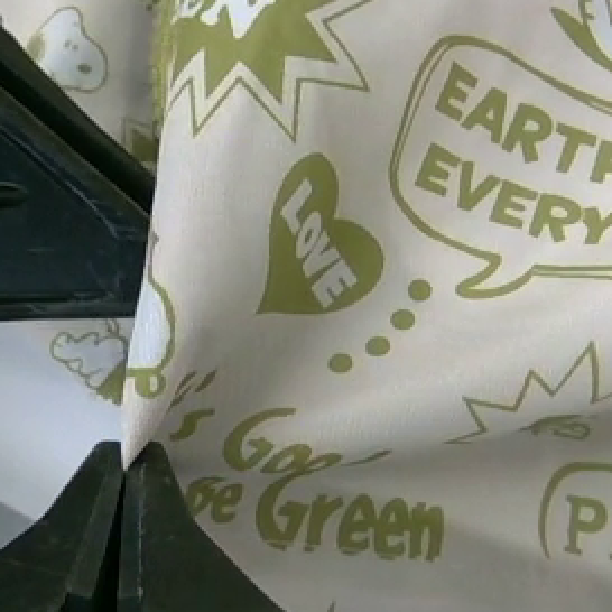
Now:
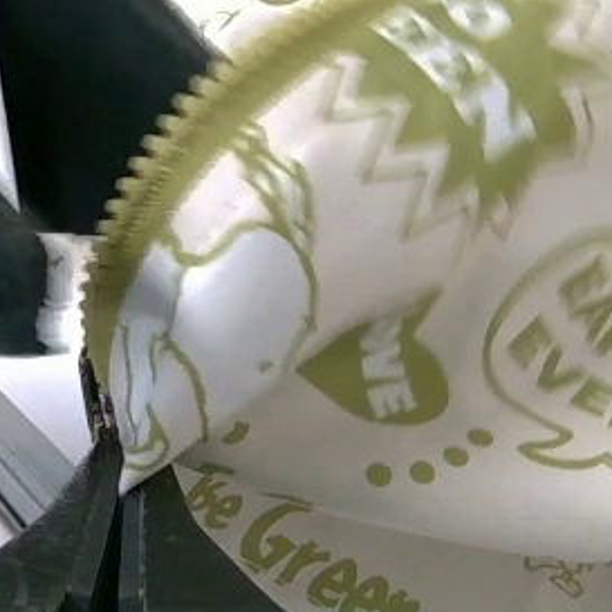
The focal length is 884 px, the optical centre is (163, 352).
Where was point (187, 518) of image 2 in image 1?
on the gripper
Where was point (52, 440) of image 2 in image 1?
out of view
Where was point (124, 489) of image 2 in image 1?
on the gripper
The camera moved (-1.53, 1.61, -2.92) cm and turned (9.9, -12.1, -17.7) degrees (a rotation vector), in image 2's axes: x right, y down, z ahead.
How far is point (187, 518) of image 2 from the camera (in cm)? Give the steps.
In image 1: it moves with the camera, so can't triangulate
Depth ≈ 10.8 cm
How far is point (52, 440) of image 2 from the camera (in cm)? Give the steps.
In image 1: out of view, so can't triangulate
Depth ≈ 39.6 cm
